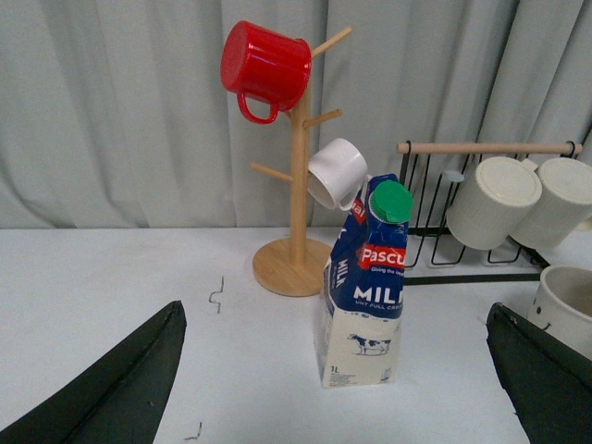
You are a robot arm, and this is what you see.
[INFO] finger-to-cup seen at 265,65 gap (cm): 29.7
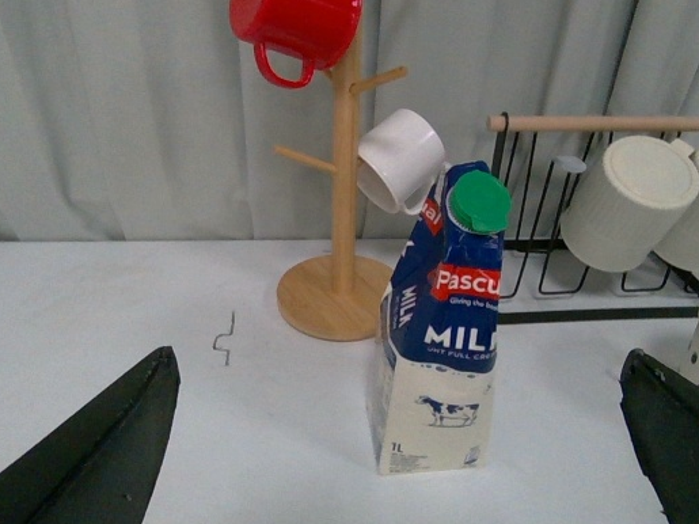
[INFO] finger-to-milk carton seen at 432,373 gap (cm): 21.7
